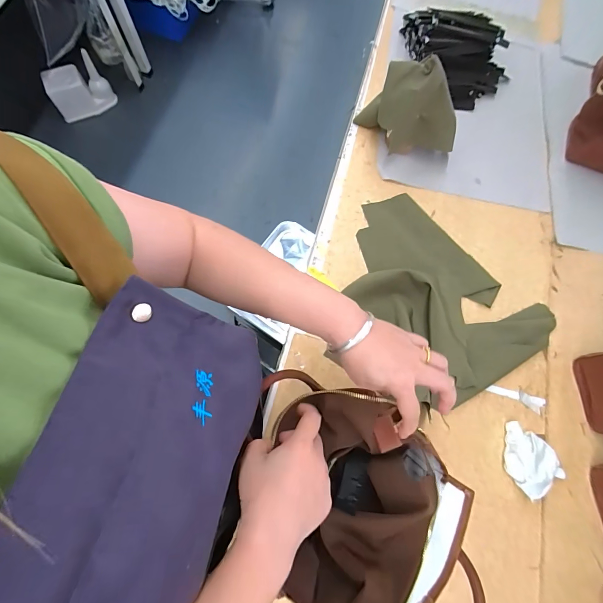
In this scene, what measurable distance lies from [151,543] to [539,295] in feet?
2.263

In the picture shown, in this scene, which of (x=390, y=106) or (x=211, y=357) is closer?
(x=211, y=357)

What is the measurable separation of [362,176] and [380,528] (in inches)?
22.60

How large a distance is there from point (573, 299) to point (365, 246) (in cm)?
39.2

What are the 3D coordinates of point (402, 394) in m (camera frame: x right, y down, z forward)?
(0.101, 0.093, 0.332)

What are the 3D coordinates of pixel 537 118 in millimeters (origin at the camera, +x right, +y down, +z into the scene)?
(514, -399, 720)

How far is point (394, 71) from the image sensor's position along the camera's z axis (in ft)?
1.778

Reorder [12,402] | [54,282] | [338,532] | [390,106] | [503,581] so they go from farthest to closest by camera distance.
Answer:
[390,106] → [503,581] → [338,532] → [54,282] → [12,402]

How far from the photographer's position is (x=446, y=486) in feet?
1.215

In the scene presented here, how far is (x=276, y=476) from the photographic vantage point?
0.285 meters

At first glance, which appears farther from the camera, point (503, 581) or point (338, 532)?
point (503, 581)

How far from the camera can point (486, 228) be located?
643mm

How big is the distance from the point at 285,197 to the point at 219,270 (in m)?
1.568

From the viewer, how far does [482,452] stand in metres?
0.526

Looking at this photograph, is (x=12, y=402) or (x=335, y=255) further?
(x=335, y=255)

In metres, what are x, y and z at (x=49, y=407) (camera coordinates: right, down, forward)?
(-0.118, 0.050, 0.155)

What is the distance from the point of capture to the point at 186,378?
223 mm

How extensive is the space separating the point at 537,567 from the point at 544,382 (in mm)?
272

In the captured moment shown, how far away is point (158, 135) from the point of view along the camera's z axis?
5.786 ft

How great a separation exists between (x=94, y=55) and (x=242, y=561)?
1.864 meters

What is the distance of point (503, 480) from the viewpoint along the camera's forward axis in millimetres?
518

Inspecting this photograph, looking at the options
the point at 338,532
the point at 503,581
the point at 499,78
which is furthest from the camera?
the point at 499,78

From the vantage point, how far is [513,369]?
559mm
